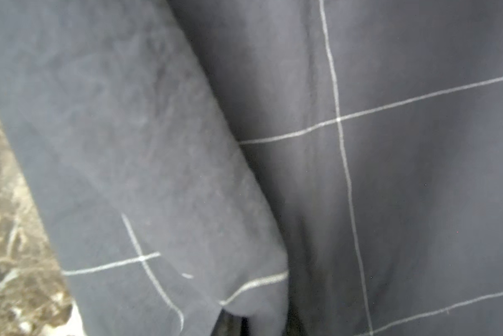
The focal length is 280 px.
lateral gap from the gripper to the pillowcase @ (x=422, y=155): Right: 6.9 centimetres.
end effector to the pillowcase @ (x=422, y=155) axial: 4.3 centimetres.
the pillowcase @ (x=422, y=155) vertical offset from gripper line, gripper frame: Up: 3.4 centimetres.
